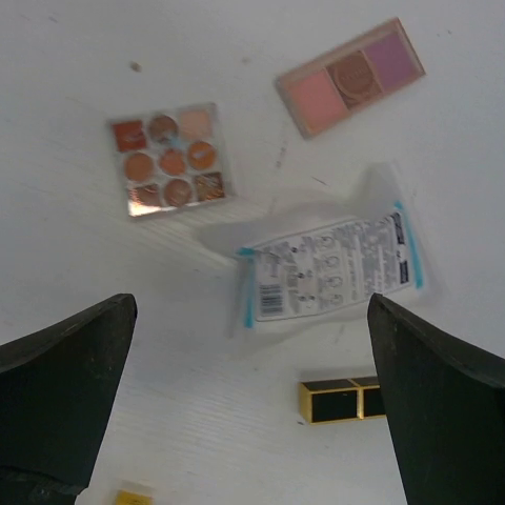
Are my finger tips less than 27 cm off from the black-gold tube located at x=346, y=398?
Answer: Yes
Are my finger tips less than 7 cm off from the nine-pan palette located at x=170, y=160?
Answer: No
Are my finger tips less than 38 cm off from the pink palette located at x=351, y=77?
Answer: Yes
